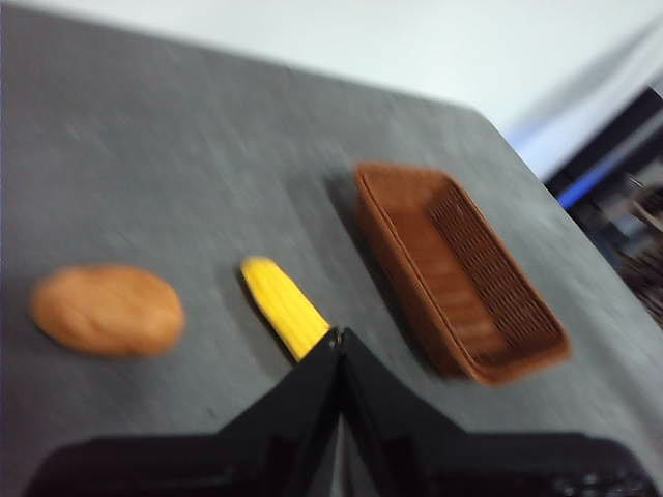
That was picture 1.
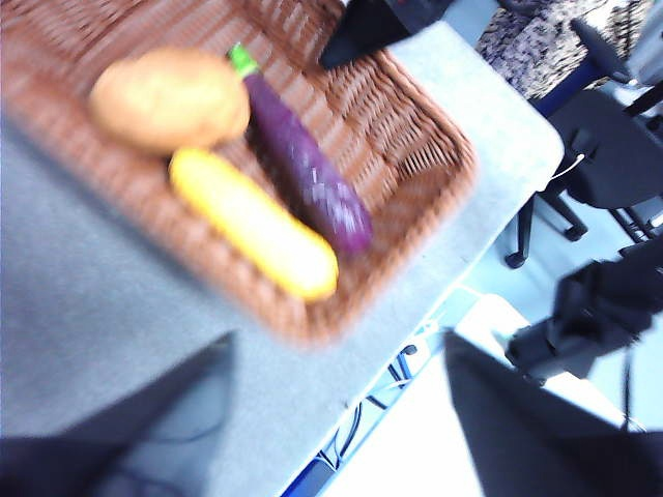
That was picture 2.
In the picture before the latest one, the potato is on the left.
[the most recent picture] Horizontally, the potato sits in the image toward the left.
